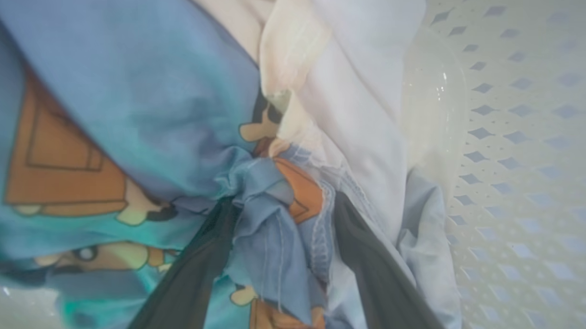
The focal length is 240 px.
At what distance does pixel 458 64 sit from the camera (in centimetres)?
10.6

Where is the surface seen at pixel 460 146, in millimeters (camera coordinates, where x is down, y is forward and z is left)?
(-9, 116, -83)

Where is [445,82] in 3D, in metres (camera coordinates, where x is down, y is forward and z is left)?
(-0.041, 0.114, -0.075)

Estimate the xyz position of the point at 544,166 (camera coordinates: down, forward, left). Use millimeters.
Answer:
(1, 86, -96)

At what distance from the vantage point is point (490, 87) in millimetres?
98

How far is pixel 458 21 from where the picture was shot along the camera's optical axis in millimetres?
95

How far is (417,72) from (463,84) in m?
0.021

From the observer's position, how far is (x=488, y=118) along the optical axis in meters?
0.102

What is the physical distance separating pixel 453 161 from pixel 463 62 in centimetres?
4.8

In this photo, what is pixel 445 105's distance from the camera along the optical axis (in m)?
0.118

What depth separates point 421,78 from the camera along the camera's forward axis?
0.385 feet

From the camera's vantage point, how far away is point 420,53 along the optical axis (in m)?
0.112

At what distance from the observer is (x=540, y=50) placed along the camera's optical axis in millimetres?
78

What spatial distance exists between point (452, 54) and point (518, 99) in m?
0.034

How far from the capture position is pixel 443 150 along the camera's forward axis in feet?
0.403
